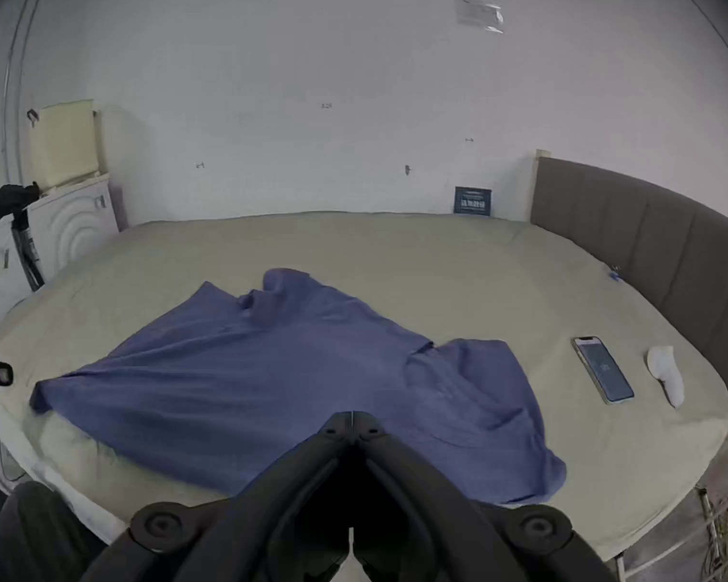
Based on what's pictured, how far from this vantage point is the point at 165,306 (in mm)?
463

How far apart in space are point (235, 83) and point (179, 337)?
3.802 feet

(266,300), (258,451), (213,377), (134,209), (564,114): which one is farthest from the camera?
(134,209)

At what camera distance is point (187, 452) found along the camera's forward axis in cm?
22.2

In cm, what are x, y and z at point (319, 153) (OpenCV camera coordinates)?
(-18.8, -59.4, 107.4)

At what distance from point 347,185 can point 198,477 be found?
114.9 cm

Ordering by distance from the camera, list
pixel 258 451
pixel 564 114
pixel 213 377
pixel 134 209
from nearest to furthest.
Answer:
pixel 258 451 → pixel 213 377 → pixel 564 114 → pixel 134 209

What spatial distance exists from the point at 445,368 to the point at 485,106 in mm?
1171

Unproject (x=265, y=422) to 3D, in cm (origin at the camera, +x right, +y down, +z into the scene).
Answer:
(-10.9, 14.7, 27.0)

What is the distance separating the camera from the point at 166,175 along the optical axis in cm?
108.8

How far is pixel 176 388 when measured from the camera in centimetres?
29.2

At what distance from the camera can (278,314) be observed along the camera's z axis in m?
0.441

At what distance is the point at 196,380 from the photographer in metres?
0.309

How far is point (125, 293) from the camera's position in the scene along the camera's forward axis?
0.508 metres

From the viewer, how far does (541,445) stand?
227 millimetres

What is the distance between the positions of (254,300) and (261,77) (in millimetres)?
1068

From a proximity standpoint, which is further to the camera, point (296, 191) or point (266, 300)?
point (296, 191)

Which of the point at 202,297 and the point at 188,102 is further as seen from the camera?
the point at 188,102

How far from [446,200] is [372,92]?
0.575 meters

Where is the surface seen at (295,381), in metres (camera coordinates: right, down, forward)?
(-0.087, 0.114, 0.325)

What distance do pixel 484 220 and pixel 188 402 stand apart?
111.8 cm

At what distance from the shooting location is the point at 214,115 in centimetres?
96.1
